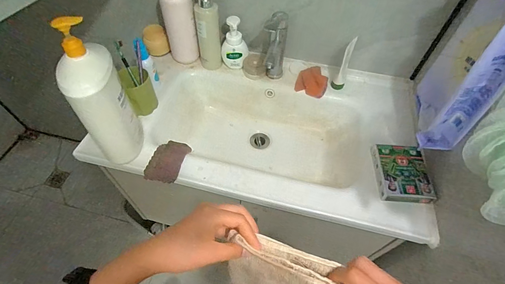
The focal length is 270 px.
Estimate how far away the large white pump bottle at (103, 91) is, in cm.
53.0
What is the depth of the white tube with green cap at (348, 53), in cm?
73.4
